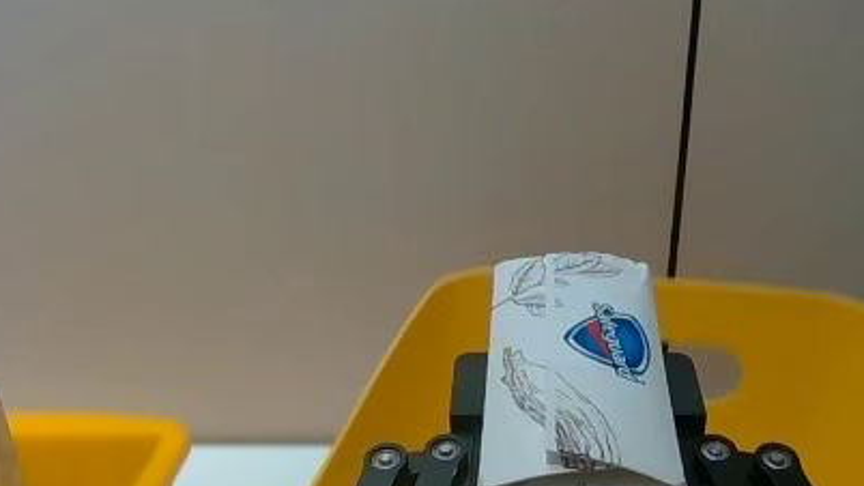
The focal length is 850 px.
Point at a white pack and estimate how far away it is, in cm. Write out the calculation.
Pixel: (583, 379)
Edges: (483, 410), (672, 402)
Size in the image = √((672 − 483)² + (410 − 402)²) = 189 px
Real size ≈ 3.4 cm
Depth = focal length × real size ÷ size in the image = 850 × 3.4 ÷ 189 = 15.3 cm
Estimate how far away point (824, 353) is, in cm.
37.0
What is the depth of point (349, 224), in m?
0.409
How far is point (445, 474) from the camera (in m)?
0.145
